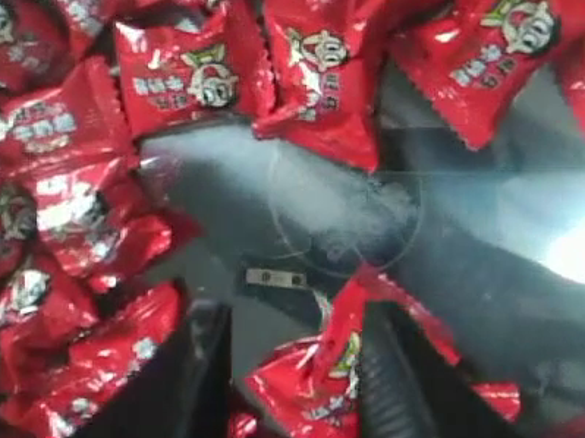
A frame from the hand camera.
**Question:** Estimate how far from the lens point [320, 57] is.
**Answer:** 16.0 centimetres

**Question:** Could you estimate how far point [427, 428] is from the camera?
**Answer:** 8.2 centimetres

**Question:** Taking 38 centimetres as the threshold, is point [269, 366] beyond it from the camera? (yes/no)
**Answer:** No

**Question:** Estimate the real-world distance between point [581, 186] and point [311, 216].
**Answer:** 6.3 centimetres

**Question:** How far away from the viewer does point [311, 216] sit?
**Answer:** 17.9 centimetres

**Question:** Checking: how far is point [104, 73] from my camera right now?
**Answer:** 18.1 centimetres

